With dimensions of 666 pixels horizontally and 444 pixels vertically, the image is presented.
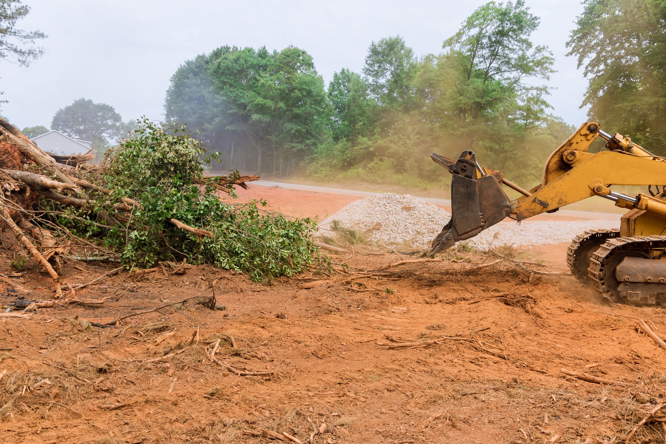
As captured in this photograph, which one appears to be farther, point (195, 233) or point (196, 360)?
point (195, 233)

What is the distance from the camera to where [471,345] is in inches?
184

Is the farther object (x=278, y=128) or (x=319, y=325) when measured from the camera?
(x=278, y=128)

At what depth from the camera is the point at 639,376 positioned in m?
3.99

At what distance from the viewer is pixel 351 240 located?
11648 mm

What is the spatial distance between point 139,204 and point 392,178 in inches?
951

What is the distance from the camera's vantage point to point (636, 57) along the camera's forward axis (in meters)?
20.5

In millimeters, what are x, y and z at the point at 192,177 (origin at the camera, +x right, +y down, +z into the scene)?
(-2511, -796, 8156)

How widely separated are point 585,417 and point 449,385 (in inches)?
38.5

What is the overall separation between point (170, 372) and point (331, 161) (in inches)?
1287

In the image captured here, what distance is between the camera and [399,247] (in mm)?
11375

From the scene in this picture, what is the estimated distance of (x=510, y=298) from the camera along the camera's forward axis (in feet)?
21.1

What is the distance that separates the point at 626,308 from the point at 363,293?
354cm

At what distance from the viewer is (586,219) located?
16203 millimetres

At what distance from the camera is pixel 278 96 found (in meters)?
37.5

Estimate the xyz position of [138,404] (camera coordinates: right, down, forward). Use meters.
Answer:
(-1.40, 1.32, 3.30)

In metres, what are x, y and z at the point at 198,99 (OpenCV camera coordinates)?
(-13.05, -11.90, 44.34)

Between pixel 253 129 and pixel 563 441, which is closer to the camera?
pixel 563 441

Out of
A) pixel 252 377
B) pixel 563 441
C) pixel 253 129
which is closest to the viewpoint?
pixel 563 441

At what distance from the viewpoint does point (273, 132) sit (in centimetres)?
4038

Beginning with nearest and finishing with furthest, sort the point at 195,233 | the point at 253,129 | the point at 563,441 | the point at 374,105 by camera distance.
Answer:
the point at 563,441 < the point at 195,233 < the point at 374,105 < the point at 253,129

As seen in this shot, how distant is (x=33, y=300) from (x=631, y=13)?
24396 mm

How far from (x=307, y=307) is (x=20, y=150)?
22.9 feet
